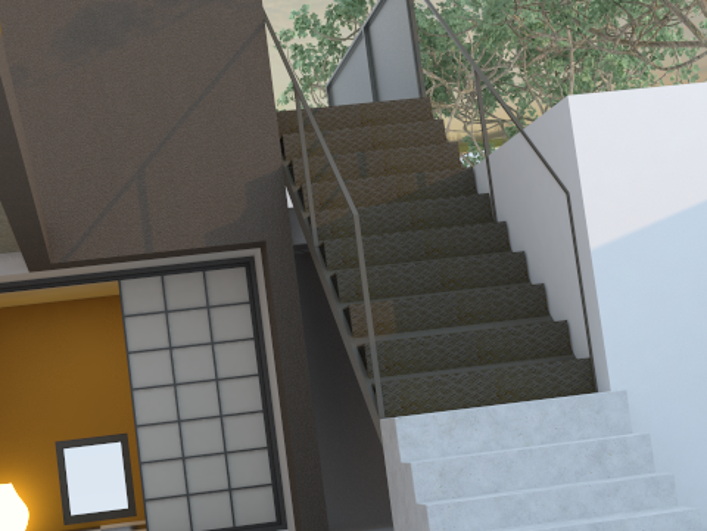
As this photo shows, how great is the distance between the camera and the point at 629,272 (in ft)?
22.1

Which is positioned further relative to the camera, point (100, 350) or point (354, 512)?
point (100, 350)

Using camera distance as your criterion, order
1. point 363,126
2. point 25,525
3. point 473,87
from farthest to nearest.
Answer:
point 473,87
point 25,525
point 363,126

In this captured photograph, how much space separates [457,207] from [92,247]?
7.72 ft

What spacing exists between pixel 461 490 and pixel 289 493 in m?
2.90

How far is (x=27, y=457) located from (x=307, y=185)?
4.93 meters

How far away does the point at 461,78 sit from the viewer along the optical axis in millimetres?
15843

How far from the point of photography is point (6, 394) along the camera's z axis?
11463 mm

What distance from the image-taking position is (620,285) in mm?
6720

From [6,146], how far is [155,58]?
3.64m

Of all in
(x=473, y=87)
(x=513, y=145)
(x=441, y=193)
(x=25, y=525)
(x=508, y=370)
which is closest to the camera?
(x=508, y=370)

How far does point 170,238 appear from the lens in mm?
8460

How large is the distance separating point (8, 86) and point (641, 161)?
3.48 metres

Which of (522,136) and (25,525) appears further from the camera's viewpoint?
(25,525)

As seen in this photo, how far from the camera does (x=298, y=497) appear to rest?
330 inches

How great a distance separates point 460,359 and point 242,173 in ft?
7.83

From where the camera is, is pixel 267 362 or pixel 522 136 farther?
pixel 267 362

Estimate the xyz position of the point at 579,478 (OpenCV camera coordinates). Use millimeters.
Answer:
(1046, 995, 6161)

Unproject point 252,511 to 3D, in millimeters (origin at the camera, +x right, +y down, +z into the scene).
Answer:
(-710, 1729, 9083)

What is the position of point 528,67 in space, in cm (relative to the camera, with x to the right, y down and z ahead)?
(203, -232, 1568)

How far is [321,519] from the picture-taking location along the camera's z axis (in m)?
8.39

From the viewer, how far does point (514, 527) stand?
5.87 m

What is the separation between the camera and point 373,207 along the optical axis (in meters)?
8.00
